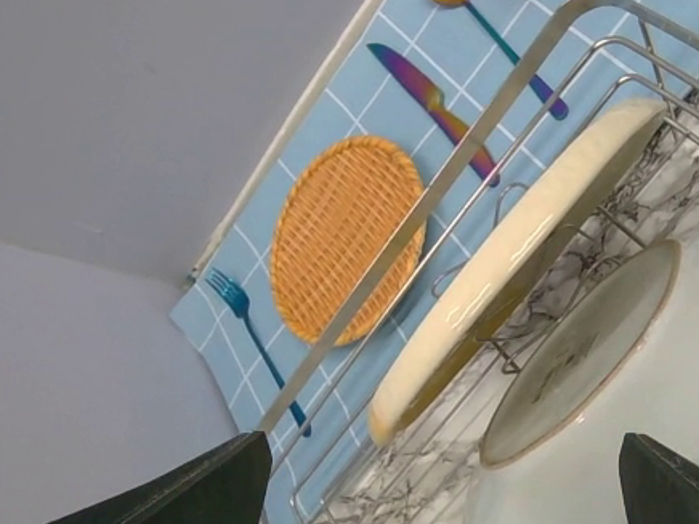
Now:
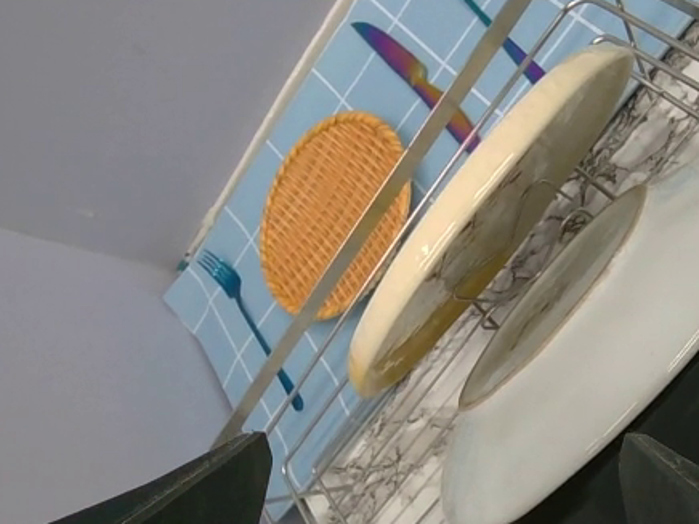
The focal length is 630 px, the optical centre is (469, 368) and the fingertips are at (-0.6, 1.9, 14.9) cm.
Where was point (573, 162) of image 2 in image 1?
[596, 202]
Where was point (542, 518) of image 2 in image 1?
out of view
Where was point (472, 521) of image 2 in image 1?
out of view
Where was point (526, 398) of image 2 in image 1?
[558, 468]
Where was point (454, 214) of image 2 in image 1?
[490, 276]
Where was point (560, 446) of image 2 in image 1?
out of view
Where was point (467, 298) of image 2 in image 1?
[486, 340]
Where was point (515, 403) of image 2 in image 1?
[545, 471]
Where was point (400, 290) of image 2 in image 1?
[428, 354]
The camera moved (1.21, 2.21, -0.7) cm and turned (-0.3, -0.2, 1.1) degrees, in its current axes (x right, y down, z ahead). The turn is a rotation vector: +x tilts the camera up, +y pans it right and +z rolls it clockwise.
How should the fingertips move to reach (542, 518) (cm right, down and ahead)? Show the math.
In image 1: out of view, so can't triangulate
Estimated depth ≈ 22.0 cm
Right of the camera = (x - centre x) * depth / focal length = (542 - 469) * 22.0 / 630 = 2.5 cm
Down from the camera = (y - centre y) * depth / focal length = (518 - 368) * 22.0 / 630 = 5.2 cm
From the fingertips = (right, down, depth) - fingertips = (2.5, 5.2, 22.0) - (-0.6, 1.9, 14.9) = (3.1, 3.3, 7.1) cm
Between the fingers? no
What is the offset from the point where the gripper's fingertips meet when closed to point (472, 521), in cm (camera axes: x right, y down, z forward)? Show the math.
In image 1: out of view, so can't triangulate
Estimated depth ≈ 23.8 cm
Right of the camera = (x - centre x) * depth / focal length = (472 - 469) * 23.8 / 630 = 0.1 cm
Down from the camera = (y - centre y) * depth / focal length = (521 - 368) * 23.8 / 630 = 5.8 cm
From the fingertips = (right, down, depth) - fingertips = (0.1, 5.8, 23.8) - (-0.6, 1.9, 14.9) = (0.7, 3.9, 8.9) cm
Between the fingers? no
